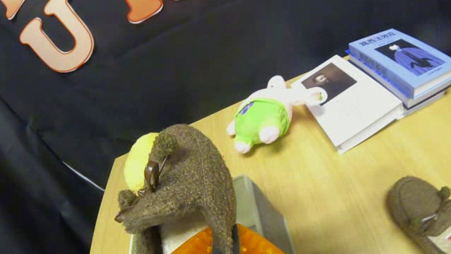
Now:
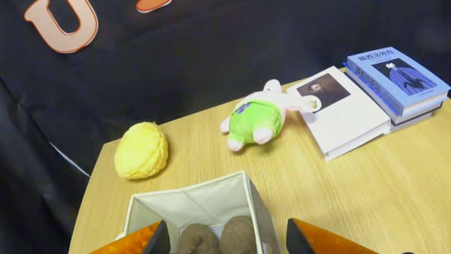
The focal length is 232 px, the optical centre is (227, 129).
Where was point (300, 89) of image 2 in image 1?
[304, 82]
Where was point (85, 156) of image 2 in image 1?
[98, 172]
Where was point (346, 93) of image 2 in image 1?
[353, 81]
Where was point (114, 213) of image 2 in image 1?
hidden
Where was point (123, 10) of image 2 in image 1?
[115, 23]
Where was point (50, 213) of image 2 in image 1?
[69, 229]
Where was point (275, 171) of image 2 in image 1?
[287, 170]
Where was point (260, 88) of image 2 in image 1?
[263, 85]
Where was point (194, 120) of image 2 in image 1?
[201, 126]
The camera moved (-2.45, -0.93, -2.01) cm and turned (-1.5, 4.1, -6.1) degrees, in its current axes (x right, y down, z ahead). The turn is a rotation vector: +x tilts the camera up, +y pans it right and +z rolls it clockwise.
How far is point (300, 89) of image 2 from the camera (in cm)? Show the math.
Match in image 1: (304, 82)
Lens distortion: too large to triangulate
Depth: about 61.4 cm
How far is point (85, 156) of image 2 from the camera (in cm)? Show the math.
Match in image 1: (98, 172)
Lens distortion: too large to triangulate
Depth: about 100.9 cm
